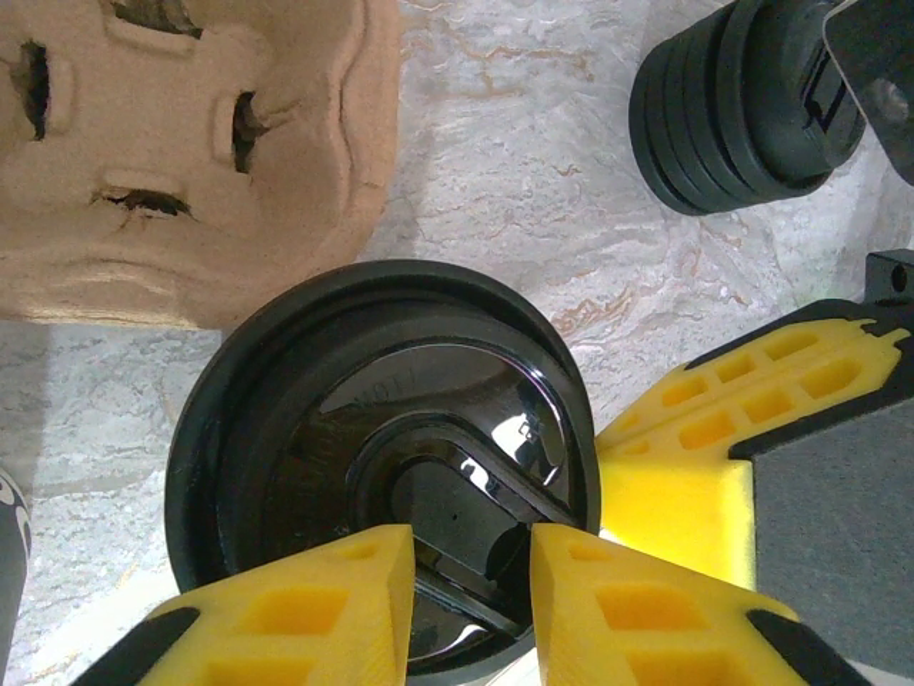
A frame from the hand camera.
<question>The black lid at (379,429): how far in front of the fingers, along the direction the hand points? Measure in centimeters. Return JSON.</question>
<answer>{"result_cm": 1.1}</answer>
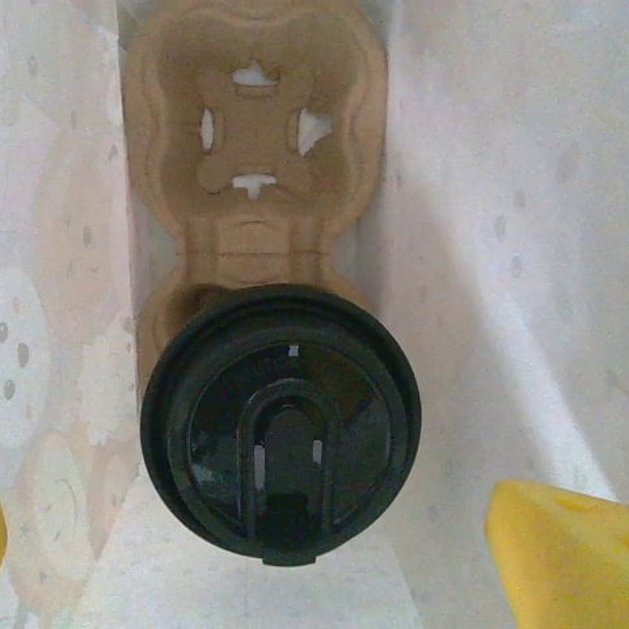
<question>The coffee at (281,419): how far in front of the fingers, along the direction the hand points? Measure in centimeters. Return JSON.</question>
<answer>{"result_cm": 5.0}</answer>
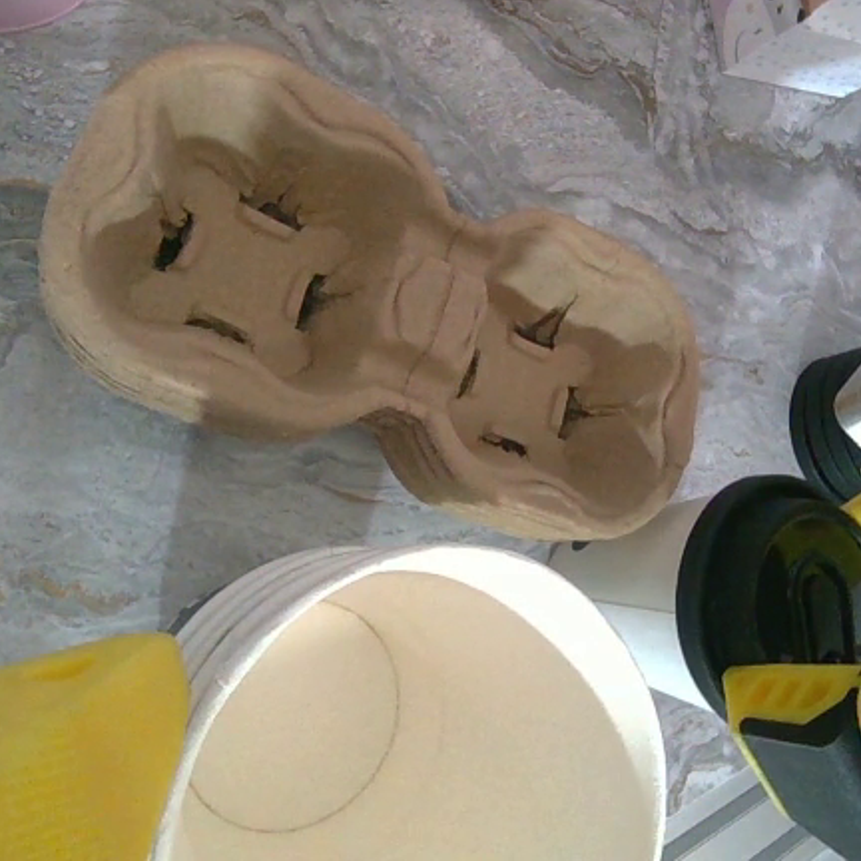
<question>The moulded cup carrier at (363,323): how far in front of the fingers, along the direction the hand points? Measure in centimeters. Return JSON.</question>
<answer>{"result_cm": 15.8}</answer>
